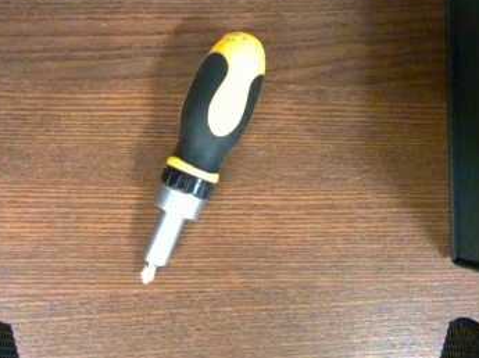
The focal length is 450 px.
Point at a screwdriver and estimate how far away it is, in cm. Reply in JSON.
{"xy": [224, 92], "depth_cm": 19.0}
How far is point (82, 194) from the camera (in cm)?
21.2
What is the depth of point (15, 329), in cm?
20.8
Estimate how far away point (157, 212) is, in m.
0.216
